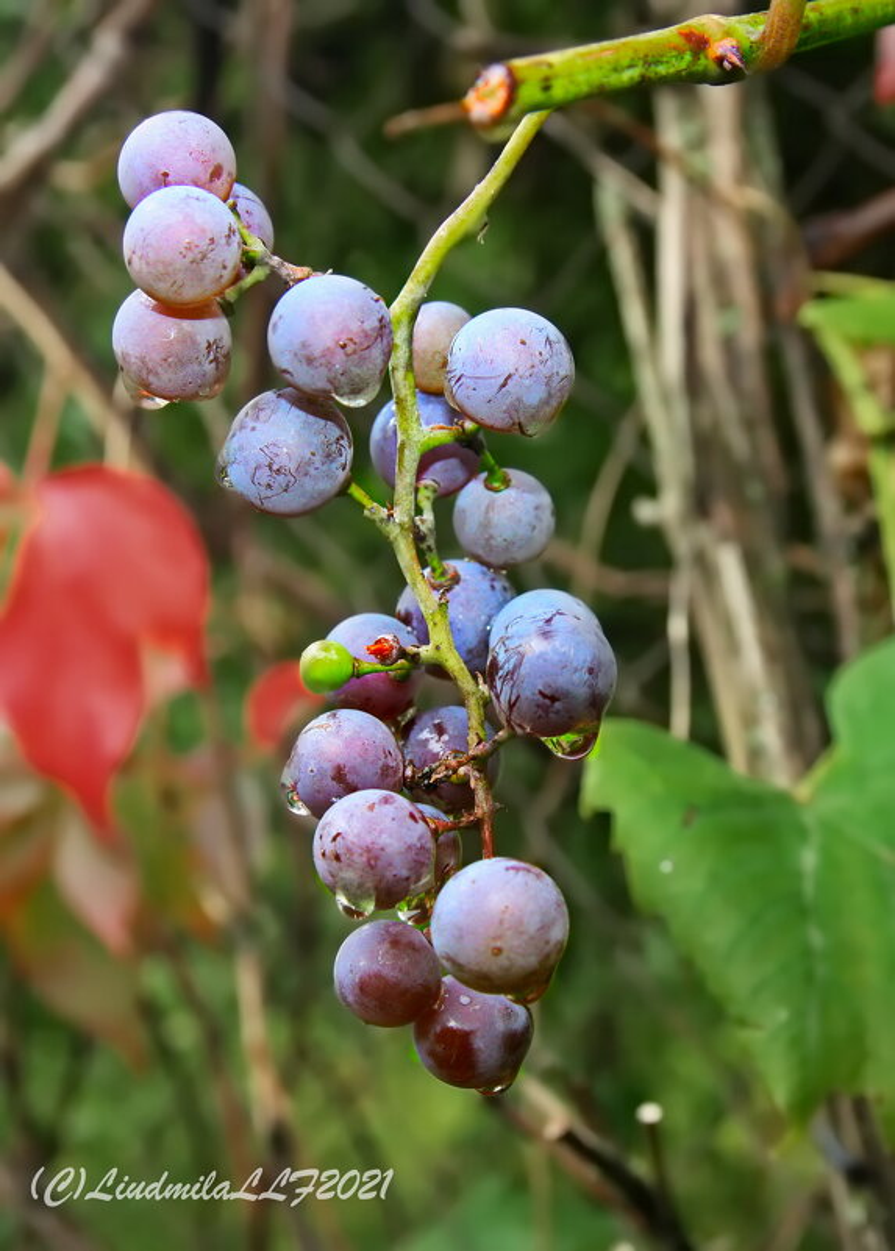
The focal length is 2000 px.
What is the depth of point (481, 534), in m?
0.266
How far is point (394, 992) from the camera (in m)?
0.252
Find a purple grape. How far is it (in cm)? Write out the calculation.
Location: (550, 669)
Edge pixels: (531, 591), (574, 758)
Span in pixels = sqrt((574 - 531)**2 + (758 - 591)**2) = 172 px
Real span ~ 2.1 cm
Distance from the camera = focal length * real span / span in pixels = 2000 * 2.1 / 172 = 24.4 cm
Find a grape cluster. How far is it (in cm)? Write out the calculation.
Location: (386, 658)
Edge pixels: (206, 119), (511, 1079)
Span in pixels = sqrt((511 - 206)**2 + (1079 - 119)**2) = 1007 px
Real span ~ 12.6 cm
Distance from the camera = focal length * real span / span in pixels = 2000 * 12.6 / 1007 = 25.0 cm
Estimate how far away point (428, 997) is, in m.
0.256
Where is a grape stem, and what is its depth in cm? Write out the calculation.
Location: (413, 449)
Edge pixels: (481, 848), (525, 117)
Span in pixels = sqrt((525 - 481)**2 + (848 - 117)**2) = 732 px
Real span ~ 8.9 cm
Distance from the camera = focal length * real span / span in pixels = 2000 * 8.9 / 732 = 24.3 cm
